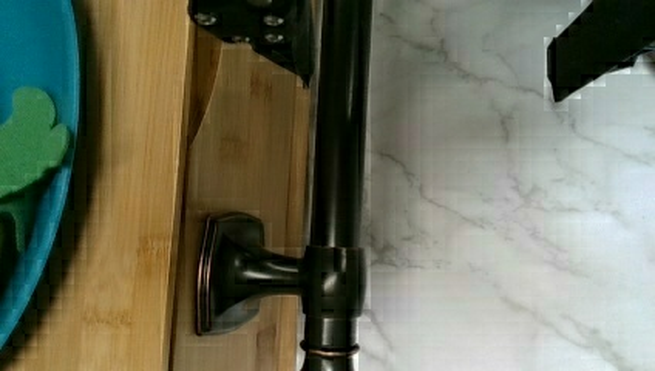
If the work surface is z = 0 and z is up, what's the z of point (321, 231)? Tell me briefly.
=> It's 9.6 centimeters up.
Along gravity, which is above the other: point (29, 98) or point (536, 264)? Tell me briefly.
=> Point (29, 98) is higher.
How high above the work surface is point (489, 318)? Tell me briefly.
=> Its height is 0.0 centimeters.
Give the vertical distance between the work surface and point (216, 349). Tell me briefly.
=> It's 9.7 centimeters up.
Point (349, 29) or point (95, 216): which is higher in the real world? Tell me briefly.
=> It's point (95, 216).
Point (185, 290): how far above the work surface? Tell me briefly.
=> It's 12.3 centimeters up.
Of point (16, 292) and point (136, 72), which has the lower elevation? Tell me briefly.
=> It's point (136, 72).
